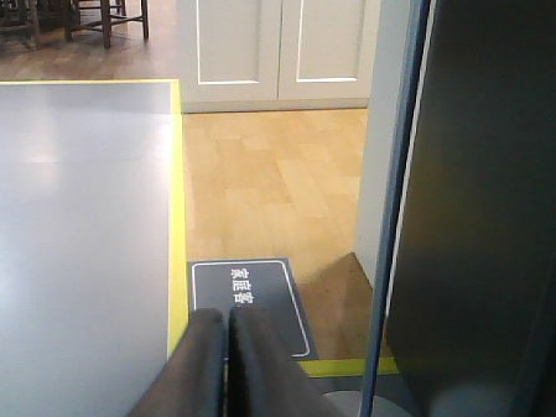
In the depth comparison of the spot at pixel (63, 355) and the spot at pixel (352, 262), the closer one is the spot at pixel (63, 355).
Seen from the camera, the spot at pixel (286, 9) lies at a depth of 9 feet.
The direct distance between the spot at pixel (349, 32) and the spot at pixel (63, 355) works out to 7 feet.
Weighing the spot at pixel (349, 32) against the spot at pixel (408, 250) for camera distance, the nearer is the spot at pixel (408, 250).
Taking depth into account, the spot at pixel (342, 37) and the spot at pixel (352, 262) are 5 feet apart.
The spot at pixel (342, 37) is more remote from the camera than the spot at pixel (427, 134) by 6 feet.
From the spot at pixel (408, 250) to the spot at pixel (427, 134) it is 1 foot.
